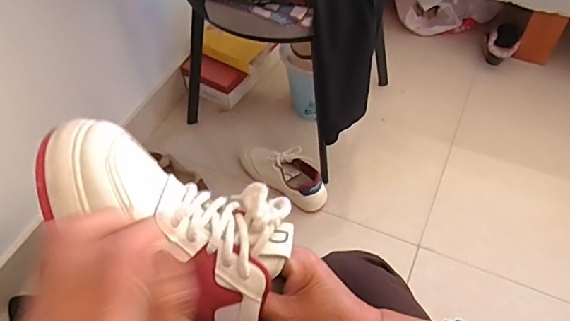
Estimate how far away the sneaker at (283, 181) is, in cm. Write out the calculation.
Edges: (243, 150), (326, 202)
Real size parallel to the image plane ≈ 24.6 cm
Apparent size = √((326 - 243)² + (202 - 150)²) = 98 px
Focal length ≈ 460 px
Depth = focal length × real size / apparent size = 460 × 24.6 / 98 = 115.5 cm
